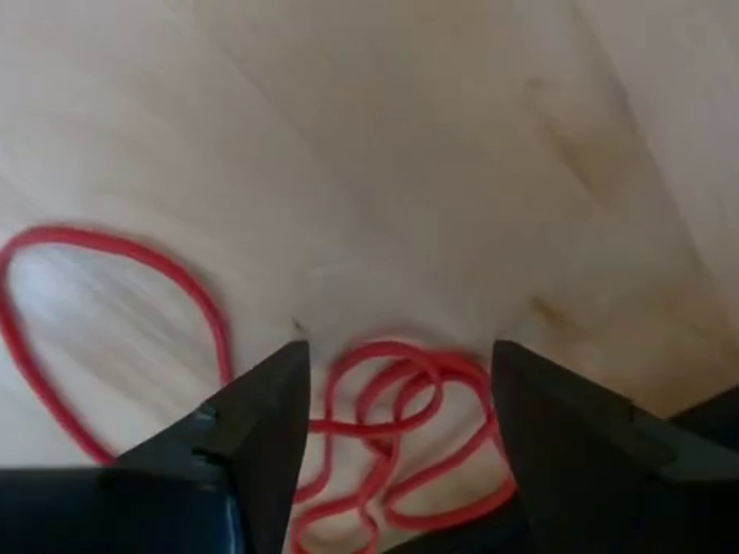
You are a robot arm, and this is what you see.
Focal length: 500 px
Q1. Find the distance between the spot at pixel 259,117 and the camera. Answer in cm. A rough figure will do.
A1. Estimated at 9cm.

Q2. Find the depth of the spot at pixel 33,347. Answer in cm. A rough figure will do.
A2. The spot at pixel 33,347 sits about 12cm away.

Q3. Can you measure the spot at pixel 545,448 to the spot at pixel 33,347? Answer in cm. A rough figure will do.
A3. The distance is about 11cm.

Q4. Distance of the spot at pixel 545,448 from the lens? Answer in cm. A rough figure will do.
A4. The depth is 9cm.

